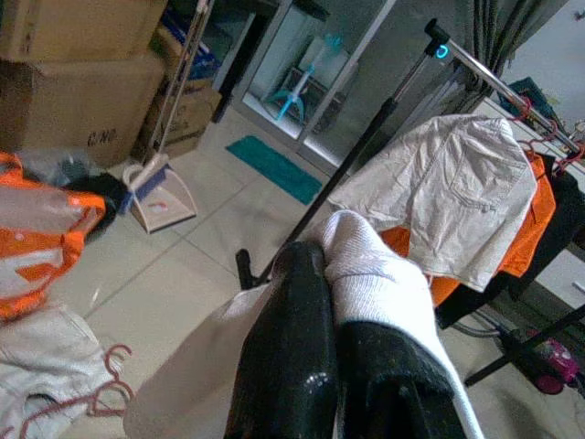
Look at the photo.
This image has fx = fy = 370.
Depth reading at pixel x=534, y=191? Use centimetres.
95.3cm
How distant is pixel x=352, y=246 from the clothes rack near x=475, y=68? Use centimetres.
94.1cm
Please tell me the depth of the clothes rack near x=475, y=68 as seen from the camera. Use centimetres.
86.1cm
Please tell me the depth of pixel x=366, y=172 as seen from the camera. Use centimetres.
109.5cm
